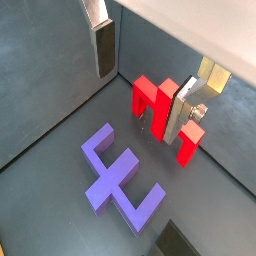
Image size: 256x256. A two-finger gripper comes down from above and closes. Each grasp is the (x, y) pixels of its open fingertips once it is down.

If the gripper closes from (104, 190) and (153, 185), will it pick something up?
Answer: No

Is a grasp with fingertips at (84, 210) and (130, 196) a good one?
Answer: Yes

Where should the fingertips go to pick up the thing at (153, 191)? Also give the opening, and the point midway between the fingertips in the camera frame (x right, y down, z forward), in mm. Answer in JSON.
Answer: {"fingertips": [[109, 157], [135, 194]], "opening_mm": 75, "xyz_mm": [-6, 66, 300]}

